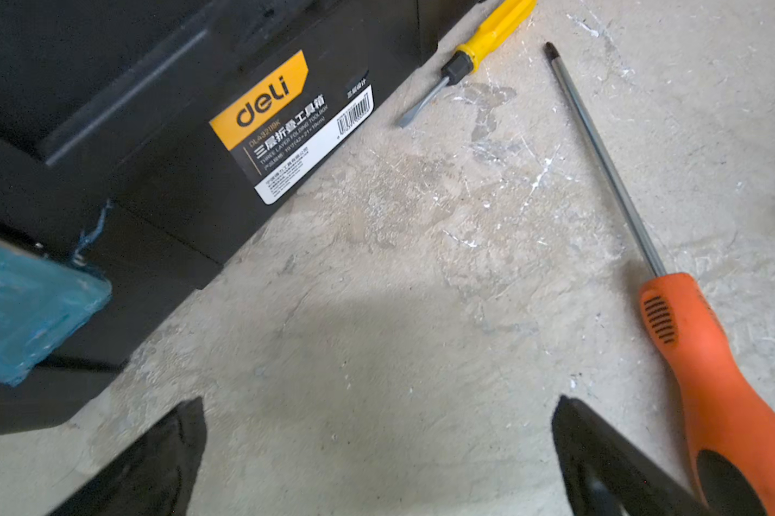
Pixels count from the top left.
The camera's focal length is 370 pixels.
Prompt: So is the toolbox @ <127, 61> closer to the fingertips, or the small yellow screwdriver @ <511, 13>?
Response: The toolbox sits closer.

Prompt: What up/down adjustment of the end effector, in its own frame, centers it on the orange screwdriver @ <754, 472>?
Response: Offset is 0.034 meters down.

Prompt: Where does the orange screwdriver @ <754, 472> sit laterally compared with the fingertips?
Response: About 0.119 meters to the right, I think.

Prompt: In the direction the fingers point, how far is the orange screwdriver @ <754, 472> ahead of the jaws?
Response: The orange screwdriver @ <754, 472>: 0.007 meters.

